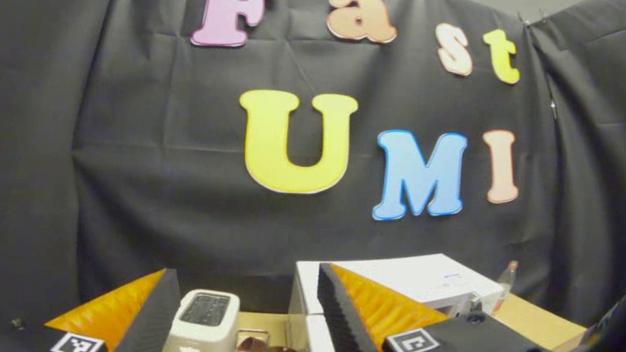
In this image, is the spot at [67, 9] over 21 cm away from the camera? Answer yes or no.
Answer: Yes
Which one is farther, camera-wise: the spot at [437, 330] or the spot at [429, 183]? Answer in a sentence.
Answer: Between the spot at [437, 330] and the spot at [429, 183], the object deeper in the scene is the spot at [429, 183].
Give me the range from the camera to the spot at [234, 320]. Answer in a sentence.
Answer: The spot at [234, 320] lies at roughly 54.8 cm from the camera.
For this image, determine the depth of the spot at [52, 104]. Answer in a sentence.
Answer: From the look of it, the spot at [52, 104] is 51.0 cm from the camera.
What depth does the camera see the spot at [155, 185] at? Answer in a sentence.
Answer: The scene depth at the spot at [155, 185] is 71.6 cm.
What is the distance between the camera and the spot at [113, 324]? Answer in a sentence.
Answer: Measured from the camera, the spot at [113, 324] is 8.0 cm away.
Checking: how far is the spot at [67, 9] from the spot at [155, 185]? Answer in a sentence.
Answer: Going straight from the spot at [67, 9] to the spot at [155, 185] covers 65.3 cm.
